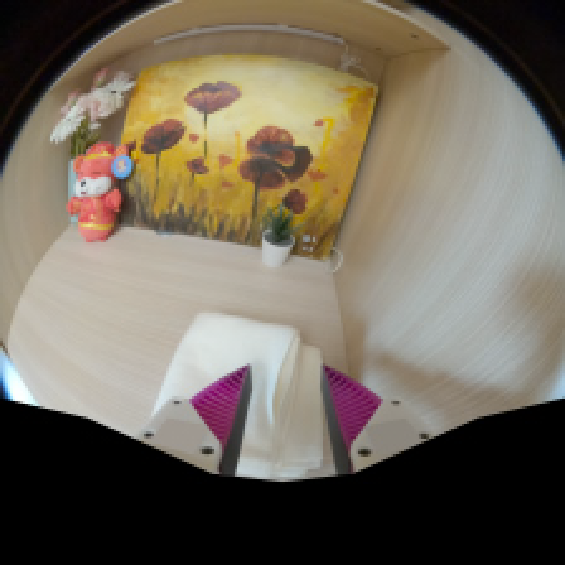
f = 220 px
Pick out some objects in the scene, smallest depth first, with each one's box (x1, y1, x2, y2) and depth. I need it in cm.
1. yellow poppy painting: [121, 55, 378, 260], 32.4 cm
2. small potted plant: [262, 204, 300, 267], 38.1 cm

